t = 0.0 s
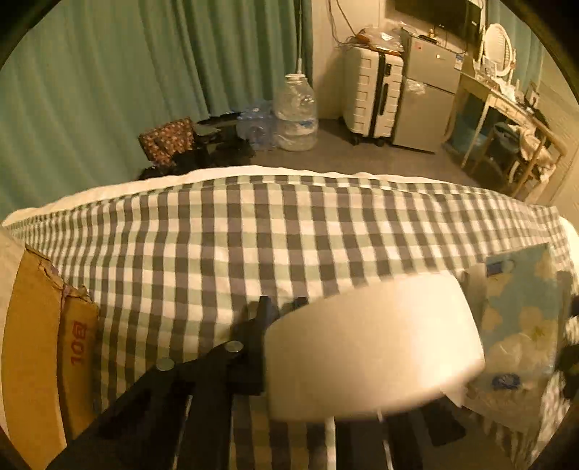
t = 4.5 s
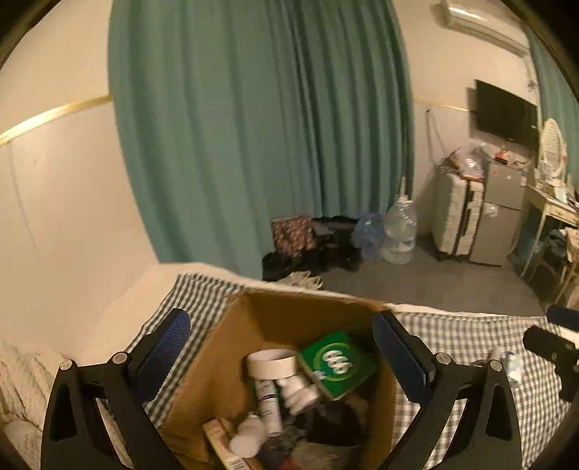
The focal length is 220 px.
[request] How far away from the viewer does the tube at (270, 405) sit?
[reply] 23.9 centimeters.
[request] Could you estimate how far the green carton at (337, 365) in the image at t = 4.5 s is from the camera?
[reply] 24.9 centimeters.
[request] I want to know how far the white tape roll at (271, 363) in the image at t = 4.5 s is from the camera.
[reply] 27.3 centimeters.
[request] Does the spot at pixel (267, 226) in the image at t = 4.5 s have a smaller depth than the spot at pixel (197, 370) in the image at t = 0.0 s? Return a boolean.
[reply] False
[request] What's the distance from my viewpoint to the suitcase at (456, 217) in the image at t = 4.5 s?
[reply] 113.3 centimeters.
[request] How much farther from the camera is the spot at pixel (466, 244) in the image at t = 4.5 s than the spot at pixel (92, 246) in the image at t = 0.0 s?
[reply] 104.8 centimeters.
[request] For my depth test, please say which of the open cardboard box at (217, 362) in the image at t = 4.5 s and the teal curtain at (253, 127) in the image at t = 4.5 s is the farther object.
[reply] The teal curtain.
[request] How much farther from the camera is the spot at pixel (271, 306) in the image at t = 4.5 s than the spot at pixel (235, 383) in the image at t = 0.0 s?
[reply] 24.3 centimeters.
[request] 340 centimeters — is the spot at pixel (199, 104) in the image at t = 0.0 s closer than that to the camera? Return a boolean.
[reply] True
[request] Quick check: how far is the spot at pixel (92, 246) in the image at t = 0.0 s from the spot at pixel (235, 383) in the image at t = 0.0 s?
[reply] 15.9 centimeters.
